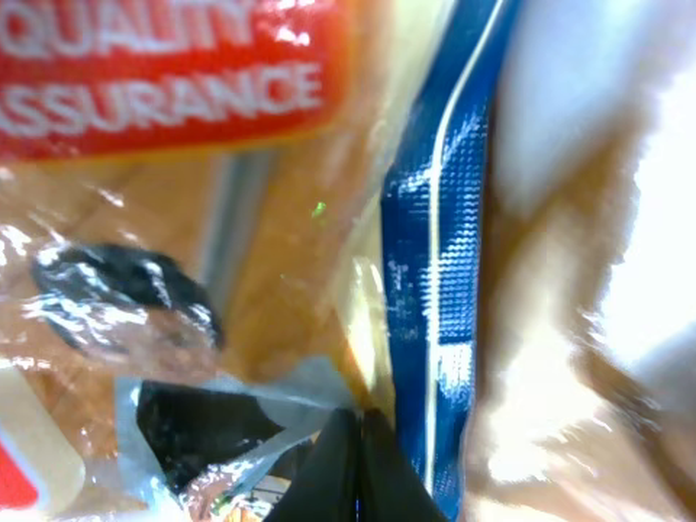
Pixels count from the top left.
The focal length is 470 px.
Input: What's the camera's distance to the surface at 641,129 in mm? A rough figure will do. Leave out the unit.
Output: 66
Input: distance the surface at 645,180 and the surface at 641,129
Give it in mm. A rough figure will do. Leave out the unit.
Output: 8
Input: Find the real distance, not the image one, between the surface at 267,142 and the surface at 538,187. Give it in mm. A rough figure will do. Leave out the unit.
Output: 44
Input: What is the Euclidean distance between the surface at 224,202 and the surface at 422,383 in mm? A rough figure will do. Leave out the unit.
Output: 51
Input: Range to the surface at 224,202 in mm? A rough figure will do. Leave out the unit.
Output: 79
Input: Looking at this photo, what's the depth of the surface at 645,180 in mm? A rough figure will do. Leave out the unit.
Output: 70
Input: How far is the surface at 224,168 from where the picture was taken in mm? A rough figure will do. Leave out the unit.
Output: 76
